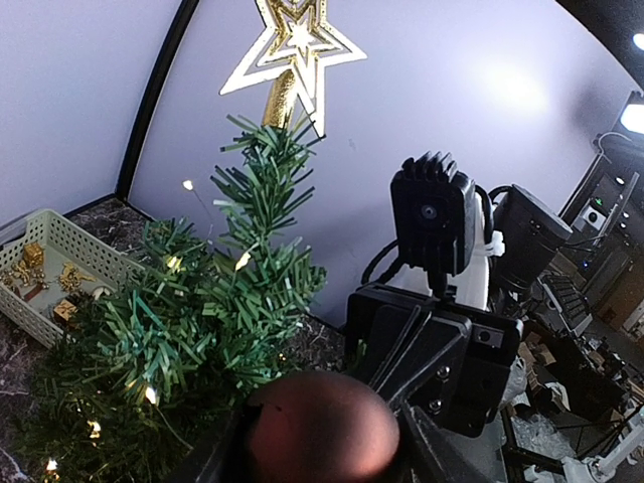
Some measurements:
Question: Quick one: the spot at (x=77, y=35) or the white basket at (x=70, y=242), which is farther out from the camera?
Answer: The white basket at (x=70, y=242).

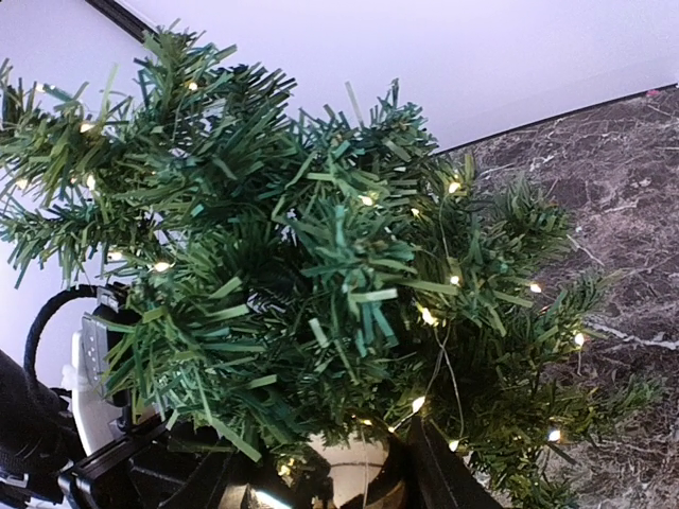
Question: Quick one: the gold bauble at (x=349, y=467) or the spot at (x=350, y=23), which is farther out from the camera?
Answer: The spot at (x=350, y=23).

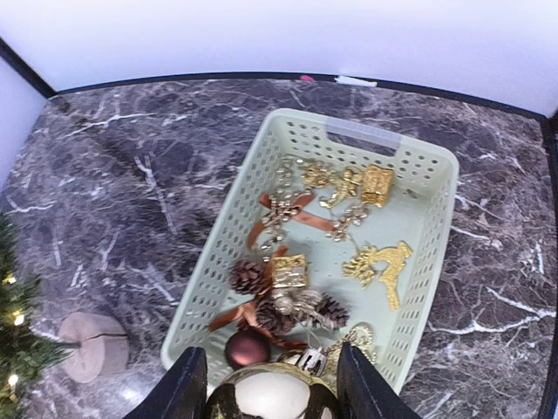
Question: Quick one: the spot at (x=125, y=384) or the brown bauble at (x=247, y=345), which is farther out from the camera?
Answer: The spot at (x=125, y=384).

